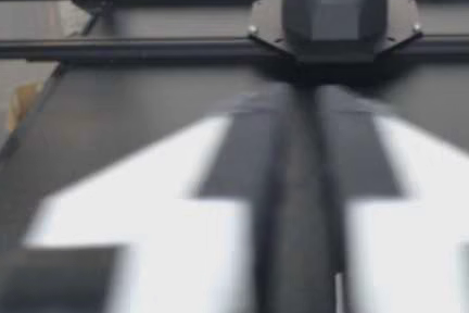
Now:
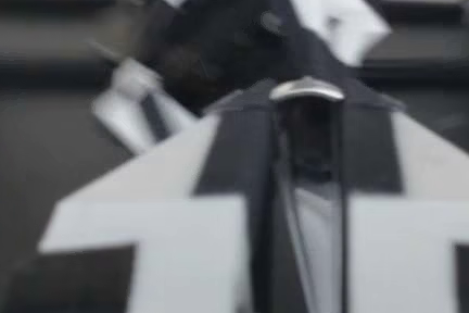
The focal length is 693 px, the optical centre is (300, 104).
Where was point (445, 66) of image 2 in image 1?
out of view
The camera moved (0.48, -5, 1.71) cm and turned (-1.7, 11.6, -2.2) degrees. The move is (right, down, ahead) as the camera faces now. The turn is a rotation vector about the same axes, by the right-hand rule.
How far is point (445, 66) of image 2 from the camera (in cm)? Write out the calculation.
Same point in image 1: out of view, so can't triangulate
Depth by eye ≈ 86.7 cm
